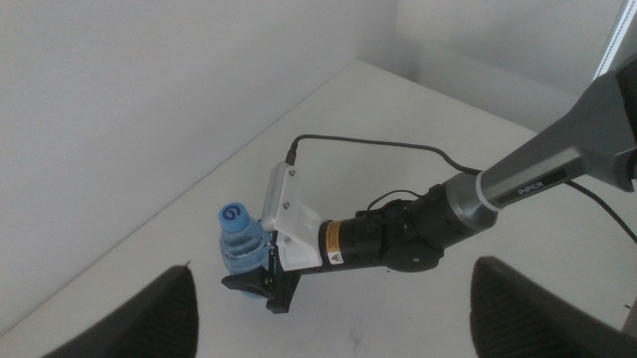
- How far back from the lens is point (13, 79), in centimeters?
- Roughly 46.9 cm from the viewpoint.
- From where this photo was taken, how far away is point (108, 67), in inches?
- Roughly 21.4 in.
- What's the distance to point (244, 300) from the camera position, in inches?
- Maybe 24.0 in.
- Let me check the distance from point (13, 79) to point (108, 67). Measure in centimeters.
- Around 10.3 cm, point to point.
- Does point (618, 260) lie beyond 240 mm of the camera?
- Yes
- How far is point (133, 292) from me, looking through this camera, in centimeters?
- The camera is 63.4 cm from point (133, 292).
